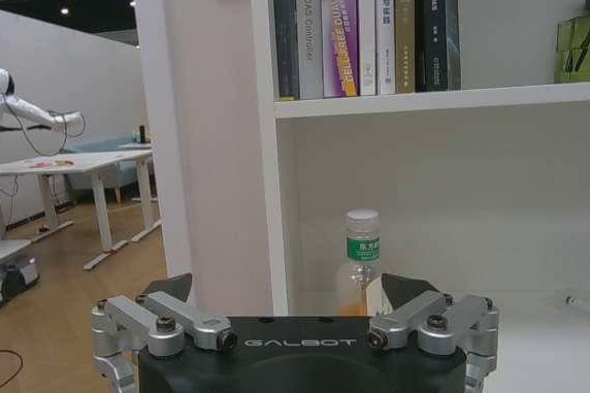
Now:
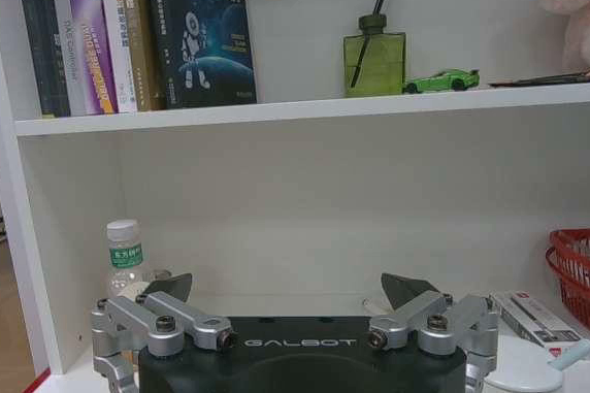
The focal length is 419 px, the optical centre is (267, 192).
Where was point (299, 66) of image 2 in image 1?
[505, 50]
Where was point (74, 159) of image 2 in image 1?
[286, 146]
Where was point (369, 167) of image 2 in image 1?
[570, 158]
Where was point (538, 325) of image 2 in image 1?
out of view
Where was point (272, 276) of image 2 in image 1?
[451, 272]
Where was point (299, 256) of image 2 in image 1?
[482, 251]
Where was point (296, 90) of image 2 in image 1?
[499, 76]
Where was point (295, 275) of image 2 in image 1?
[476, 271]
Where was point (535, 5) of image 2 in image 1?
out of view
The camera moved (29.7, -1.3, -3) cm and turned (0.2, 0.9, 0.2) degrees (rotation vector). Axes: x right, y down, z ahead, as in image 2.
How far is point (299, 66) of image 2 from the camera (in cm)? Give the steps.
Match in image 1: (505, 50)
Lens distortion: small
Corrected for the turn = (505, 50) rotated by (-0.2, -0.9, -0.2) degrees = (496, 52)
Disparity in x = 496 - 299 = 197 px
Pixels from centre = 496 - 267 = 229 px
Depth = (focal length · move right - pixels from centre · move ahead) / disparity = (419 · 29.7 - 229 · (-3)) / 197 = (12444.3 - (-687)) / 197 = 13131.3 / 197 = 66.7 cm
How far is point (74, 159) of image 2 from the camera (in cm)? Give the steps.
Match in image 1: (286, 146)
Lens distortion: small
Corrected for the turn = (286, 146) rotated by (-0.2, -0.9, -0.2) degrees = (279, 147)
Disparity in x = 279 - 74 = 205 px
Pixels from centre = 279 - 267 = 12 px
Depth = (focal length · move right - pixels from centre · move ahead) / disparity = (419 · 29.7 - 12 · (-3)) / 205 = (12444.3 - (-36)) / 205 = 12480.3 / 205 = 60.9 cm
